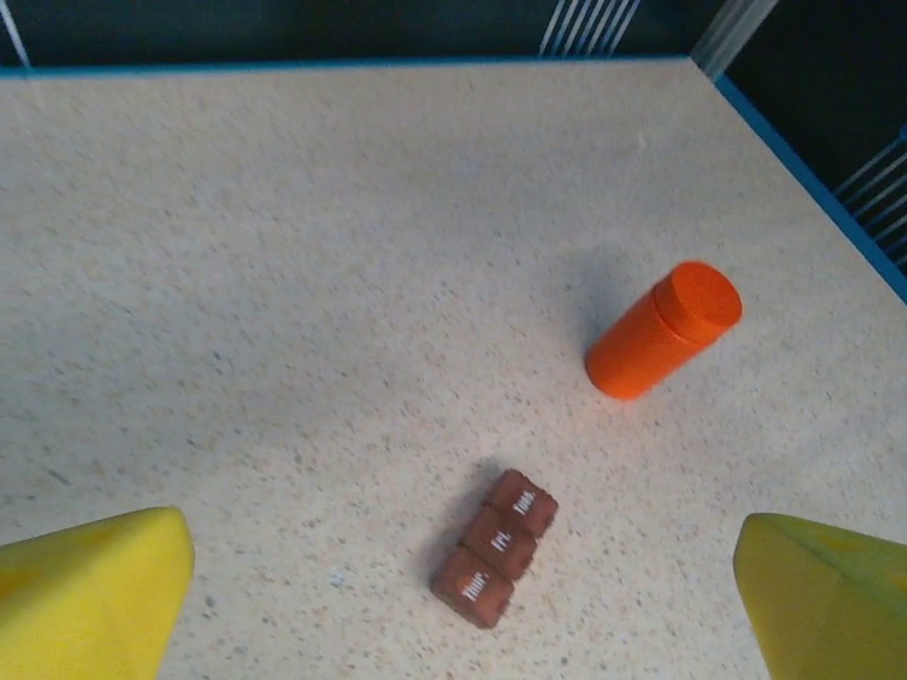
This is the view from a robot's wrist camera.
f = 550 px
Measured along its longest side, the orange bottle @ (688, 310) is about 115 mm.
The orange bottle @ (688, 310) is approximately 49 mm in width.
